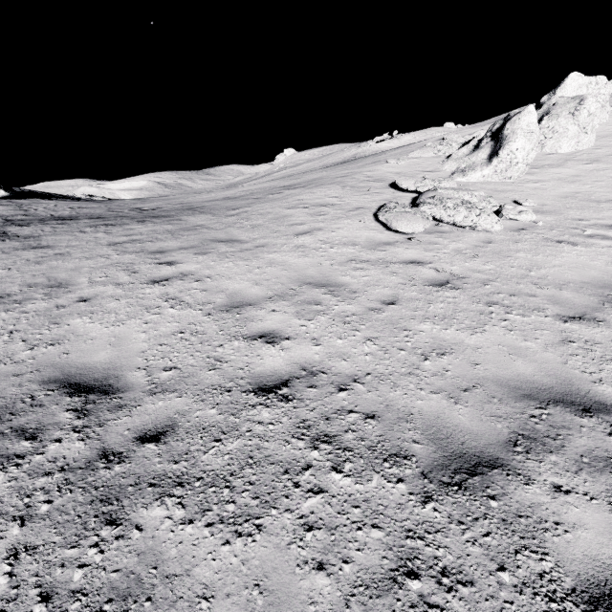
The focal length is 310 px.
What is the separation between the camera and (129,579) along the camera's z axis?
2.14 metres

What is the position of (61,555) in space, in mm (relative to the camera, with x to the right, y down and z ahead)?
(-1817, 1852, 2275)

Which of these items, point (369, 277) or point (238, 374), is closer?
point (238, 374)

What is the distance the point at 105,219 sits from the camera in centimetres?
1352

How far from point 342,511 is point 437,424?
1.40 meters

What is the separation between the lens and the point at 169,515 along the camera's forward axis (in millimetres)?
2502

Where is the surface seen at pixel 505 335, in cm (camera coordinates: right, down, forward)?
(301, 44, 461)

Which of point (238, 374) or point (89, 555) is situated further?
point (238, 374)

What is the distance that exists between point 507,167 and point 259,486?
14.2 meters

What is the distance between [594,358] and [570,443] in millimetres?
1836

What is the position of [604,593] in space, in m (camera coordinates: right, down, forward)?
(1.98, 1.90, 2.02)

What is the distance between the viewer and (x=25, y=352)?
4609 millimetres

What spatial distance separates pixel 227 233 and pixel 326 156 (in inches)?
1960

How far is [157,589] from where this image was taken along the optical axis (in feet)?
6.82

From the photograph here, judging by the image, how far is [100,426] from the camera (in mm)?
3350

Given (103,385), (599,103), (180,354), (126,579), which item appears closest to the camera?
(126,579)

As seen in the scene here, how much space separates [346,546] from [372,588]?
285 mm

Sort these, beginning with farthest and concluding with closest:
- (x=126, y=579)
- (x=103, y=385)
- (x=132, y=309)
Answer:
(x=132, y=309), (x=103, y=385), (x=126, y=579)

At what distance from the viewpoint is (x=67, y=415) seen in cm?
350

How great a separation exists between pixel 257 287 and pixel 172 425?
131 inches

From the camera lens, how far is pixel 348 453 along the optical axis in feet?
9.74

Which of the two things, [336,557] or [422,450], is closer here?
[336,557]

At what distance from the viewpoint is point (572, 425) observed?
10.5ft
